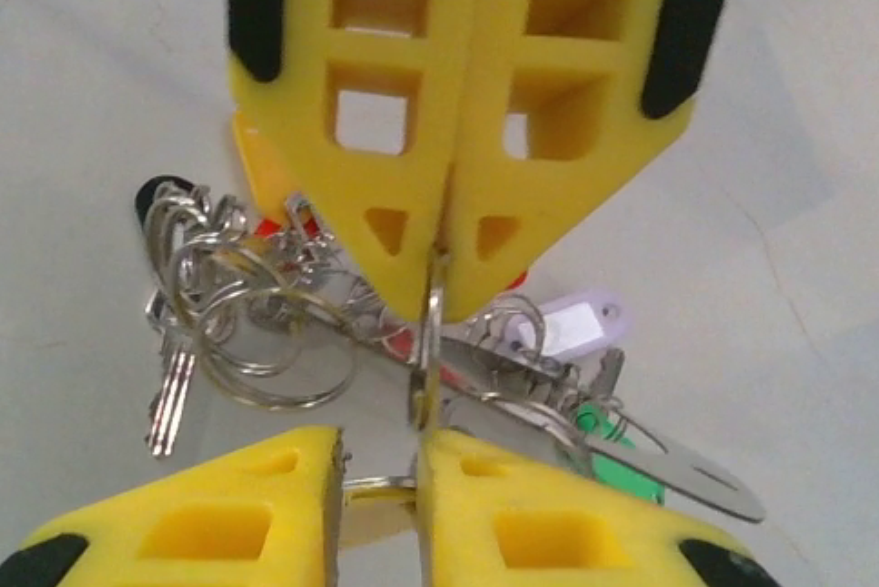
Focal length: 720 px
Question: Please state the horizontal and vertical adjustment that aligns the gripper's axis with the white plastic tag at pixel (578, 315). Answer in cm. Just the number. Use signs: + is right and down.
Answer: [7.4, 8.2]

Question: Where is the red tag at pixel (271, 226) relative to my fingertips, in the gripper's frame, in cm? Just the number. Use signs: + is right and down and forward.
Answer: [-3.4, 3.6, 13.1]

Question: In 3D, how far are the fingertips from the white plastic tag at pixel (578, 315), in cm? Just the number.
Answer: 18.6

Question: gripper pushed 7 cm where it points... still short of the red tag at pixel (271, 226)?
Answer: Yes

